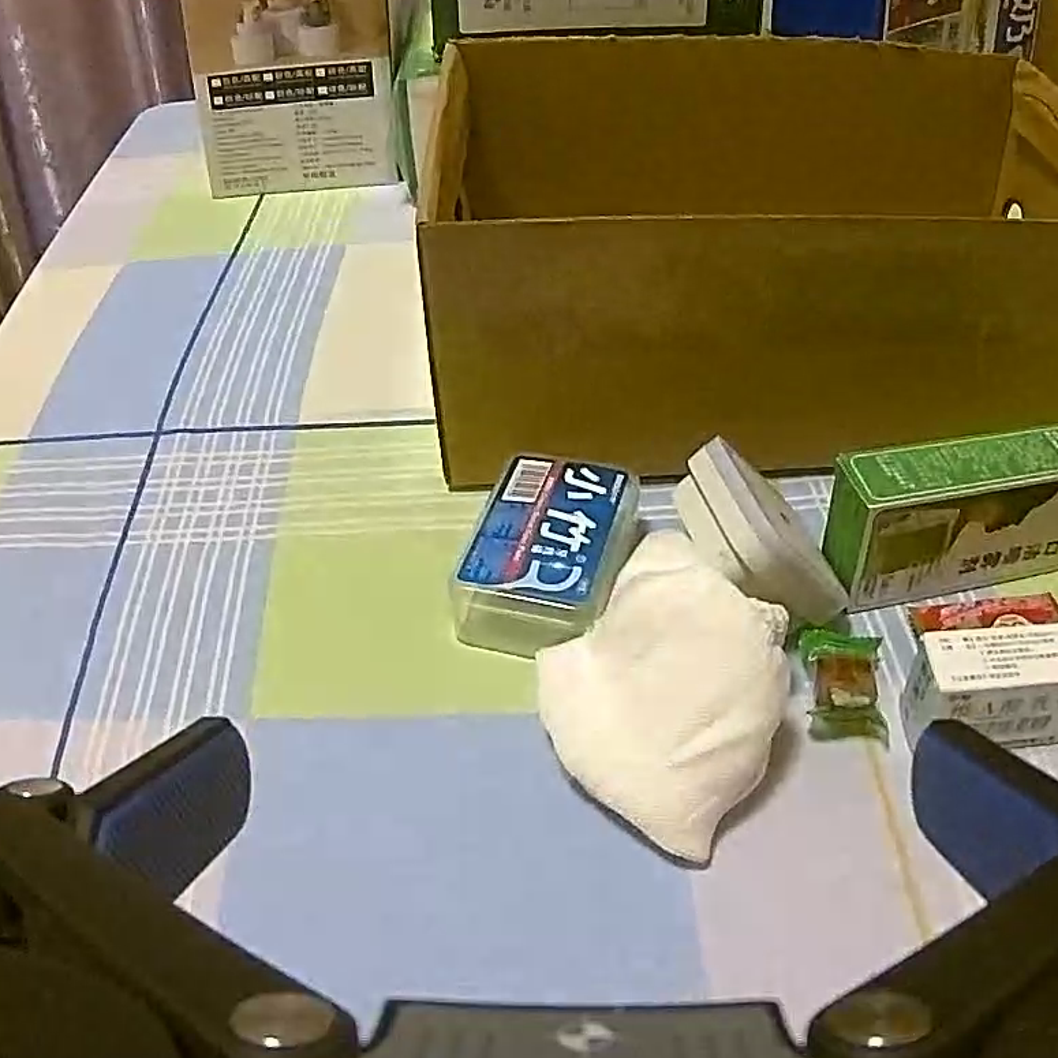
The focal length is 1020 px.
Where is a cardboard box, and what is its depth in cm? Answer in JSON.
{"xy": [675, 245], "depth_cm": 36.5}
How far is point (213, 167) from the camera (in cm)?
63.9
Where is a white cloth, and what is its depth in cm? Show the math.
Position in the image: (660, 707)
Opposite edges: (594, 797), (742, 594)
Size in pixels = sqrt((742 - 594)^2 + (797 - 594)^2) = 251 px
True size: about 8.0 cm
Depth = focal length * true size / size in pixels = 1020 * 8.0 / 251 = 32.5 cm
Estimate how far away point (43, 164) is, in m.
1.53
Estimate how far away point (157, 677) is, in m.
0.36
